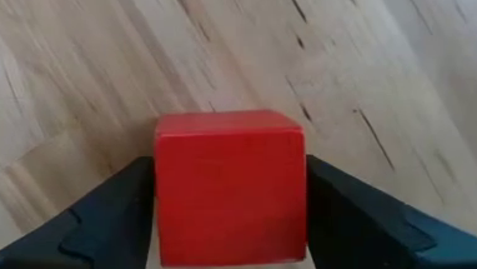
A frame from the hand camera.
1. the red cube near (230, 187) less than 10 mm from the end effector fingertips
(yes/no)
No.
